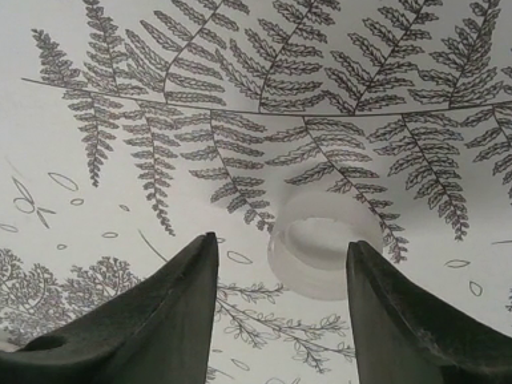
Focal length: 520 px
Q: Camera view: the white cap at x=318, y=241 left or right of the gripper?
A: Right, as far as I can tell.
Q: Find the distance between the white cap at x=318, y=241 and the camera.
A: 15.9 centimeters.
